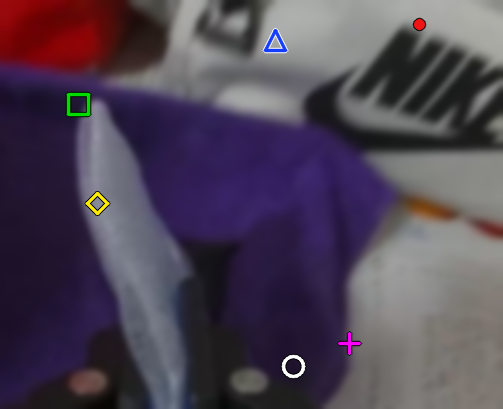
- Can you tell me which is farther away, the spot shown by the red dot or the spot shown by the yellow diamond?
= spot shown by the red dot
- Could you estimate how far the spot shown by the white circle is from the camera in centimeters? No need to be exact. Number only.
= 16
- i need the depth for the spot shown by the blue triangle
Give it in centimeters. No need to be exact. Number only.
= 21
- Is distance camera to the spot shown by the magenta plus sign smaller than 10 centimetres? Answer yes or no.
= no
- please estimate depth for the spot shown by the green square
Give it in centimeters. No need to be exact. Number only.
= 24
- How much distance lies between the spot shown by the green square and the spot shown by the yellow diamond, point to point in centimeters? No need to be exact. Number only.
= 15
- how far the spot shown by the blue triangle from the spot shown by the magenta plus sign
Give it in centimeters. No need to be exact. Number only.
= 15
